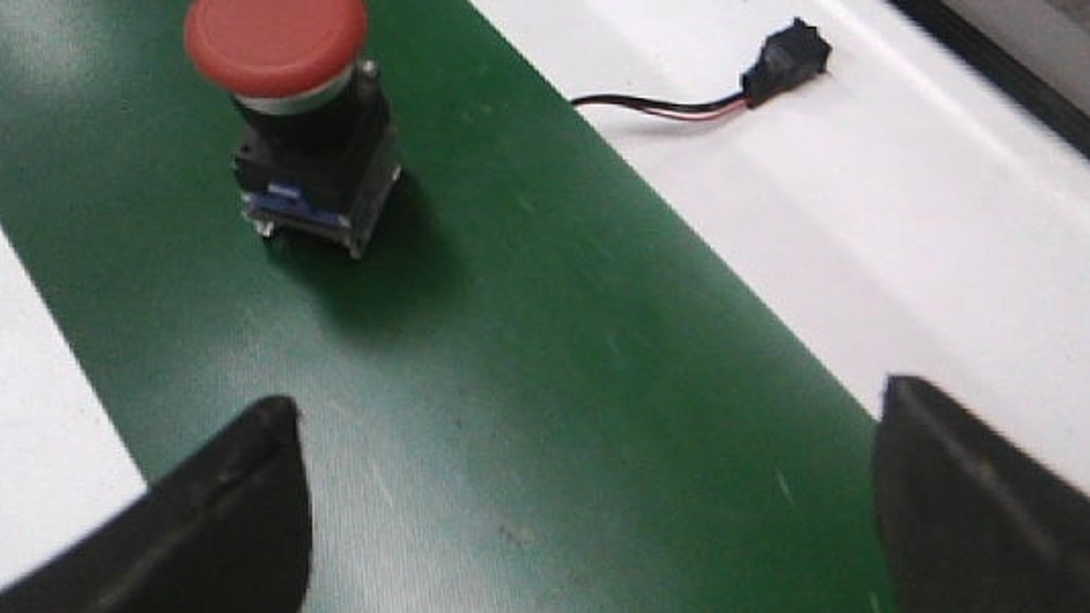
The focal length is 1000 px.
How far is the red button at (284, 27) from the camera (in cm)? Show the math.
True size ≈ 3.8 cm
Opposite edges: (186, 27), (366, 27)
Size in pixels = 366 − 186 = 180 px
Depth = focal length × true size ÷ size in pixels = 1000 × 3.8 ÷ 180 = 21.1 cm
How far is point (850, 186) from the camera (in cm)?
37.4
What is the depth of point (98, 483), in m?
0.30
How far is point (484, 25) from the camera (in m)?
0.31
